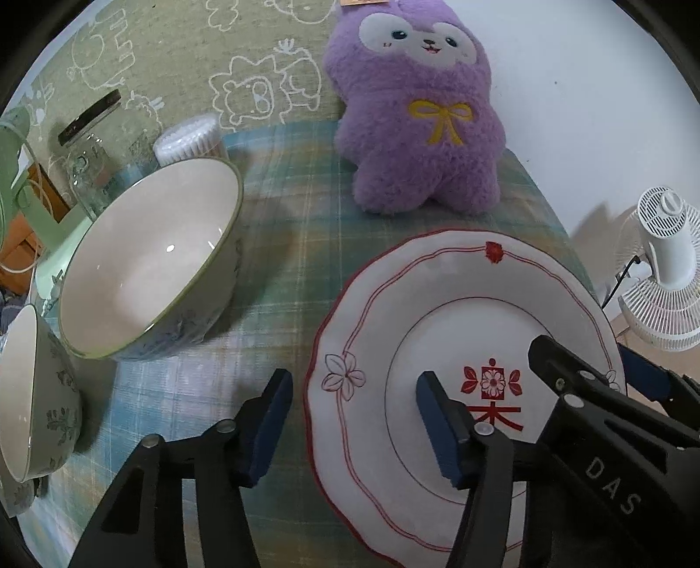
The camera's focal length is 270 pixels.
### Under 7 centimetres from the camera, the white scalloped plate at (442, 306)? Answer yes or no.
no

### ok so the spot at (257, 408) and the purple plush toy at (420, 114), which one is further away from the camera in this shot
the purple plush toy at (420, 114)

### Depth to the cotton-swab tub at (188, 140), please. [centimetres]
13.9 centimetres

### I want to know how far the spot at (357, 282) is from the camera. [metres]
0.122 metres

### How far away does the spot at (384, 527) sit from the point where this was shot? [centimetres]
7.4 centimetres

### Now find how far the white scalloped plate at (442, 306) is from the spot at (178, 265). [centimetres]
15.7 centimetres

